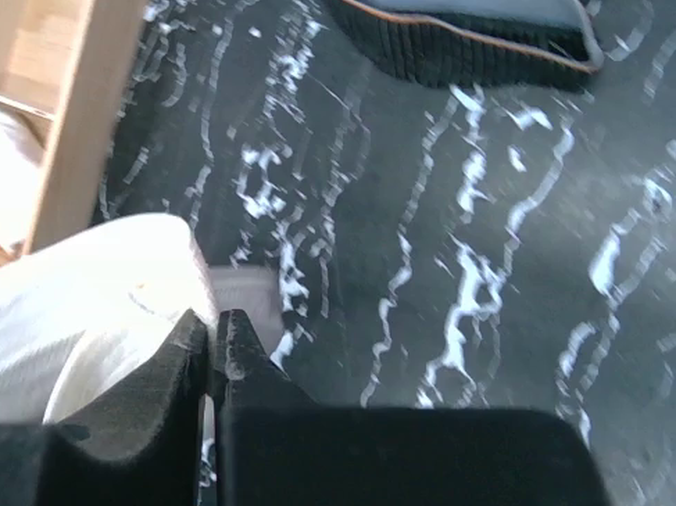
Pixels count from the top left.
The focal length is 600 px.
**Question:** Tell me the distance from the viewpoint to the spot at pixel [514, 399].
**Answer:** 31.2 cm.

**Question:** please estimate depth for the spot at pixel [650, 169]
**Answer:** 29.3 cm.

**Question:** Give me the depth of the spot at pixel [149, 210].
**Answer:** 38.2 cm.

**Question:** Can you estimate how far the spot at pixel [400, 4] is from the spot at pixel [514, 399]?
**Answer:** 20.1 cm.

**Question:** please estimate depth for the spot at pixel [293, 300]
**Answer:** 34.9 cm.

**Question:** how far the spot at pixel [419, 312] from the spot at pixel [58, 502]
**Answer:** 29.3 cm.

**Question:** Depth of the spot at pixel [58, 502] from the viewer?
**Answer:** 4.0 cm.

